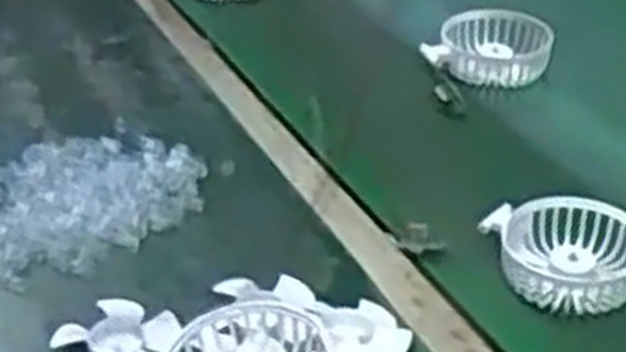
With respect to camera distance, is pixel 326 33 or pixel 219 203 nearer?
pixel 219 203

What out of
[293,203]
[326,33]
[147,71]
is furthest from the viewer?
[326,33]

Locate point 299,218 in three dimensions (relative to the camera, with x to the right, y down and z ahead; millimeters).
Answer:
(-9, 29, 787)

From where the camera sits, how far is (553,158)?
861 mm

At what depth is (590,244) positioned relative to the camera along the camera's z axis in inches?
29.58

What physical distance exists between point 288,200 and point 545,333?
20.5 cm

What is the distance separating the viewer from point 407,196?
0.835m

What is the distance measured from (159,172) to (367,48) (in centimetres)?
32.3

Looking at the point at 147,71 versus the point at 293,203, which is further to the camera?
the point at 147,71

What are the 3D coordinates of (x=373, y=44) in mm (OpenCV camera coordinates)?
(55, -120, 1083)

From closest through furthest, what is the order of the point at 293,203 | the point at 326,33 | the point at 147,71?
1. the point at 293,203
2. the point at 147,71
3. the point at 326,33

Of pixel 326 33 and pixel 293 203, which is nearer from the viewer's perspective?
pixel 293 203

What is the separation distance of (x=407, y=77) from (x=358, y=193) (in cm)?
21.7

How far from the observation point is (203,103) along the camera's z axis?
93.5 centimetres

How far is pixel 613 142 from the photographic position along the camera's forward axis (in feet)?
2.946

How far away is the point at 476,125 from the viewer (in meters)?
0.926

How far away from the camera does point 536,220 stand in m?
0.766

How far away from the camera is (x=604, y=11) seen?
1153mm

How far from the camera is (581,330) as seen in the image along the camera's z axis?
70.3 cm

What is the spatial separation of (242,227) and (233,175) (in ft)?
0.231

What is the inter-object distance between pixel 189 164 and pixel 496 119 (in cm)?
25.6

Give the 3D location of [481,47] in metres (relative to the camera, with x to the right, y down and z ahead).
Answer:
(0.141, -0.107, 0.993)

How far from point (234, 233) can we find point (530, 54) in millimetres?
343
